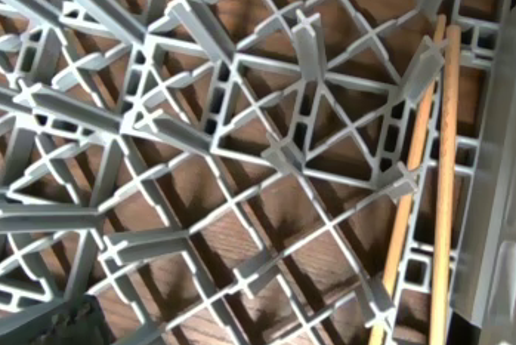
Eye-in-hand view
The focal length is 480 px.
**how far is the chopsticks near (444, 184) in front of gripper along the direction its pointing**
0.146 m

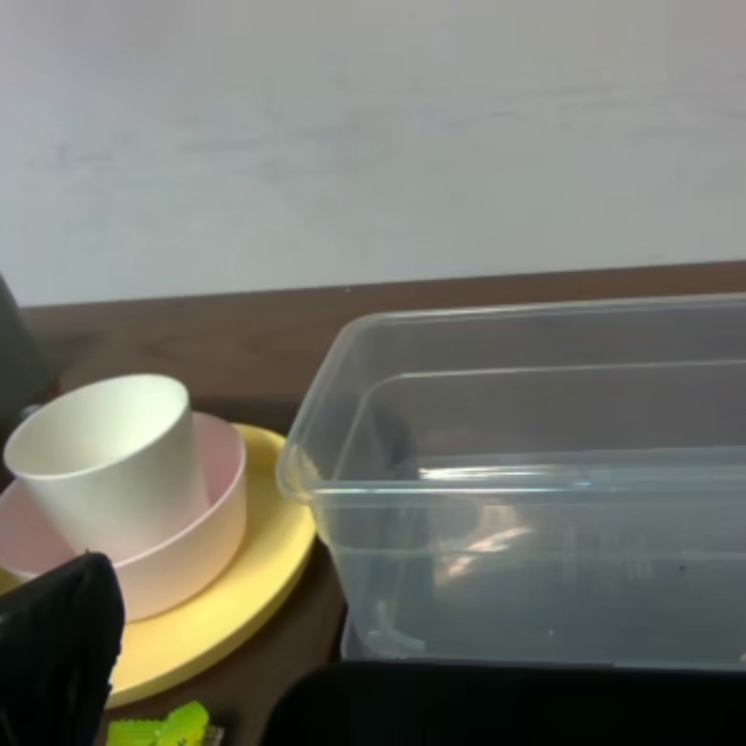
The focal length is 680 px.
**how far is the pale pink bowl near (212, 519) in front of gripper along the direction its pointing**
0.177 m

